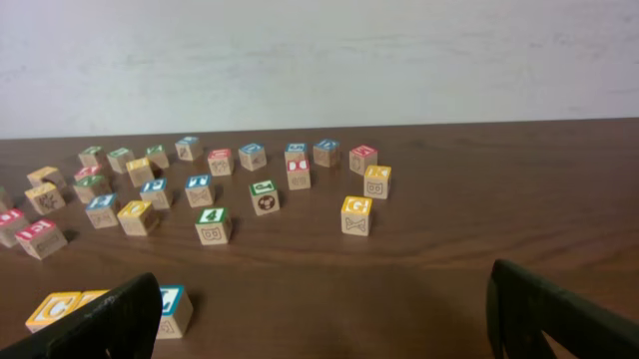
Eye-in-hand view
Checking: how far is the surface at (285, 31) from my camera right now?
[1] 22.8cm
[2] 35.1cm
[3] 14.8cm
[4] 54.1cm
[4] 54.1cm
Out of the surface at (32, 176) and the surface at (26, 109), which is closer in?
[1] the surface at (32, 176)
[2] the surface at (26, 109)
[1] the surface at (32, 176)
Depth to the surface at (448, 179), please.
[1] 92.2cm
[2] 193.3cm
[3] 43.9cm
[3] 43.9cm
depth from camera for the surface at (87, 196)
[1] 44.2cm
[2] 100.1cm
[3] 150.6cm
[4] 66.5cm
[1] 44.2cm
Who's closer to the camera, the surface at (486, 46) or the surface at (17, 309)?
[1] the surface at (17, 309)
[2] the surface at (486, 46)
[1] the surface at (17, 309)
